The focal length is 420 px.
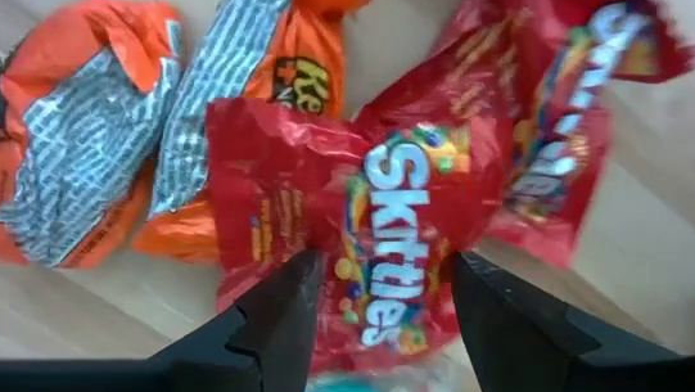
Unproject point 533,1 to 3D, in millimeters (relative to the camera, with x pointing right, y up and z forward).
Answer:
(40, 42, 89)

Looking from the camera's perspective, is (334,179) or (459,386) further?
(459,386)

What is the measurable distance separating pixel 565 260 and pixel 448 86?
0.058 m

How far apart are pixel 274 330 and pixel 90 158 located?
0.061 meters

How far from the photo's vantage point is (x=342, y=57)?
0.324 feet

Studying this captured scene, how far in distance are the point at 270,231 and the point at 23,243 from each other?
0.188 feet

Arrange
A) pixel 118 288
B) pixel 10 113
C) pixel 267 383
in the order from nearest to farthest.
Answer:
1. pixel 267 383
2. pixel 10 113
3. pixel 118 288

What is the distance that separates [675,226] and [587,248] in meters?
0.027

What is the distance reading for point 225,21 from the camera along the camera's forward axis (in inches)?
3.59

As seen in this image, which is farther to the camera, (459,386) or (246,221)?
(459,386)

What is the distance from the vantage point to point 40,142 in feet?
0.306

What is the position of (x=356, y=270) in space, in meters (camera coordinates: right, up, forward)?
(0.002, -0.018, 0.101)

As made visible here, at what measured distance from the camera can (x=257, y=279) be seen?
0.342ft

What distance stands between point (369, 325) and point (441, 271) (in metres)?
0.023

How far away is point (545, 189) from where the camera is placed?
10.2 centimetres

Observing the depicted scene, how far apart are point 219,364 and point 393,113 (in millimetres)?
66

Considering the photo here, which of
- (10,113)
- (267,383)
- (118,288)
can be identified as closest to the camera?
(267,383)

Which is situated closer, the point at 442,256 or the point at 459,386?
the point at 442,256

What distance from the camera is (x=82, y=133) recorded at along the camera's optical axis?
0.093 metres

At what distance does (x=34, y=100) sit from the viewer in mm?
92

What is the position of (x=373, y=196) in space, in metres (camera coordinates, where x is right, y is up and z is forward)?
(0.006, 0.000, 0.094)

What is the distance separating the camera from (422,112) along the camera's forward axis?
0.097 metres

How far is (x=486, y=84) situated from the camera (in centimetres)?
9.7
